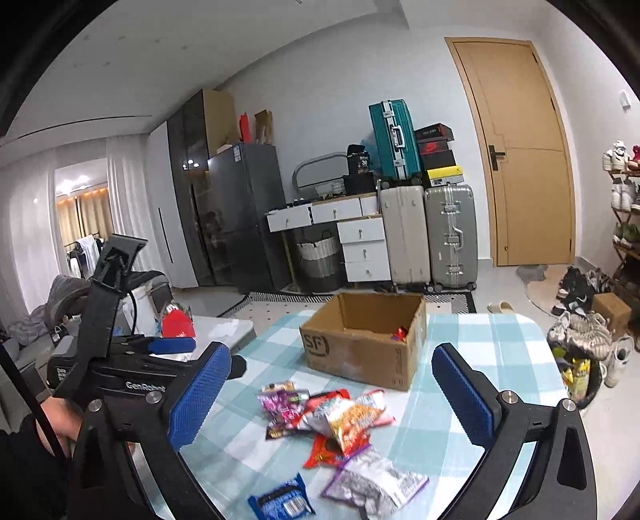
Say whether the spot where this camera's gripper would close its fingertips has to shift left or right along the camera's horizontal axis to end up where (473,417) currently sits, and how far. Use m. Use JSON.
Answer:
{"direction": "right", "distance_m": 0.050}

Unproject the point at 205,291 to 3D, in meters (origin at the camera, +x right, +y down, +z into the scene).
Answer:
(-1.691, 0.217, 3.010)

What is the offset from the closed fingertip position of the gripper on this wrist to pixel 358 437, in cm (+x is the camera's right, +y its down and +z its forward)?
(3.6, 17.5, 14.0)

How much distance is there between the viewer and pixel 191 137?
2349mm

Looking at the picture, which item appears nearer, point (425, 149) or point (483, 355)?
point (483, 355)

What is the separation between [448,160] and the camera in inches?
63.29

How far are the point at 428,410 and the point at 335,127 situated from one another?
2.488 metres

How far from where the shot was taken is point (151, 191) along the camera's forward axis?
2897 mm

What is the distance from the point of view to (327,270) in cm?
223.4

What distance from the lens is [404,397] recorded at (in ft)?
1.242

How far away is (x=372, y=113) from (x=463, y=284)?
5.079 feet

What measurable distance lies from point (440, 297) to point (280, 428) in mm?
1686

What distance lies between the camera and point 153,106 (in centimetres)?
201.4

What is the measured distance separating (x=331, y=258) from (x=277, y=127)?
1655mm

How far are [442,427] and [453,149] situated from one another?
225.4 centimetres

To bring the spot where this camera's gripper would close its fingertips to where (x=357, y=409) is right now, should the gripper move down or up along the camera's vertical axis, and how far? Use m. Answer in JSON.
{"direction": "down", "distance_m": 0.149}

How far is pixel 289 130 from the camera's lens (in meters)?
2.340

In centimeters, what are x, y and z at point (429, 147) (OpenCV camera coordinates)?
(79.9, -103.1, 165.9)

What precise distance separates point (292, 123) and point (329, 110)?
460mm

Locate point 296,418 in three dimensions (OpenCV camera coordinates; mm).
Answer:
(-50, 212, 319)

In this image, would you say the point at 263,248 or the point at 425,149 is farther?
the point at 263,248

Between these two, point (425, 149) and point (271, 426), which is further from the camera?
point (425, 149)

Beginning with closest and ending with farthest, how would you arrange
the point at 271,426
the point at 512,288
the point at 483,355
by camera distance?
the point at 271,426 → the point at 483,355 → the point at 512,288

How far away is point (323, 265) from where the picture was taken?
2.201m

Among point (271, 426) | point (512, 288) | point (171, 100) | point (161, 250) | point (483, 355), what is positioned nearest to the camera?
point (271, 426)

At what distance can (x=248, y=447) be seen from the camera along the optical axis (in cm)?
31.4

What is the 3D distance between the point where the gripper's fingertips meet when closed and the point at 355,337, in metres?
0.289
